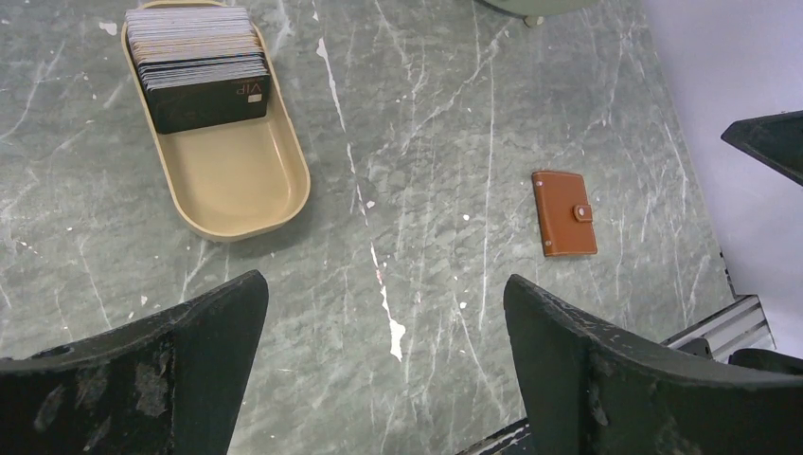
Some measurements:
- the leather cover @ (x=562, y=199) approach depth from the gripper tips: 268 millimeters
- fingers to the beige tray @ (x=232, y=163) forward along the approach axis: 183 millimeters
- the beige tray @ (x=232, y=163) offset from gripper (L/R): left by 140 millimeters
